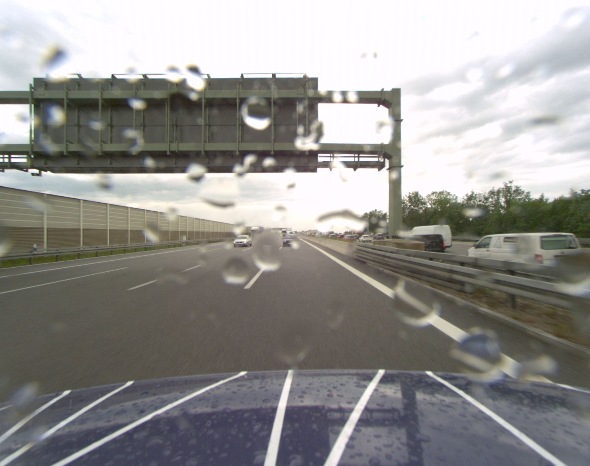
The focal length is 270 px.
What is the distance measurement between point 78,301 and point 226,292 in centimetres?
387

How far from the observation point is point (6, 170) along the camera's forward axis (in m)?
16.0

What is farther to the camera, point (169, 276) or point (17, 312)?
point (169, 276)

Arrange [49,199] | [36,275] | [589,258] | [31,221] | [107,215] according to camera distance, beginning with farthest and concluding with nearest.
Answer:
[107,215], [49,199], [31,221], [36,275], [589,258]

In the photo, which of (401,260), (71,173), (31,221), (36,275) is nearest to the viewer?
(401,260)

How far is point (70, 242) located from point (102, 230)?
447 cm

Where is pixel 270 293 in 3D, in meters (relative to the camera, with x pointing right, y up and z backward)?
(-0.71, -1.69, -7.52)

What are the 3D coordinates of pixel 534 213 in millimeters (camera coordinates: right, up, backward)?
(59759, 4744, -67818)

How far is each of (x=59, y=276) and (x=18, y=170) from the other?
31.3ft

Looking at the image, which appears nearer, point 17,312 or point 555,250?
point 17,312

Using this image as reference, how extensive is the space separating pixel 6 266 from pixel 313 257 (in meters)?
19.7

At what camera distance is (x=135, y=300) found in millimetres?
6971

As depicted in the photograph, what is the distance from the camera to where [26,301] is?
7.16 meters

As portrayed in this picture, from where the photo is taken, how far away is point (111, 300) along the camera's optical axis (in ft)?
23.0

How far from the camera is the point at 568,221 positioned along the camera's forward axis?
6246 centimetres

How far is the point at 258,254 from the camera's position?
20.6 meters

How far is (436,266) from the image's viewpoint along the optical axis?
296 inches

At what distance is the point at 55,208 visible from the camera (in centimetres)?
2439

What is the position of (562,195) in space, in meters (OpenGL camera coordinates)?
(67.12, 9.41, -68.20)

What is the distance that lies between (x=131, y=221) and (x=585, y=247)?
41868mm

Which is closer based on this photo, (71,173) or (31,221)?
(71,173)

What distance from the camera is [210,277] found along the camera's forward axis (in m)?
10.4

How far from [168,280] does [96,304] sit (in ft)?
11.4
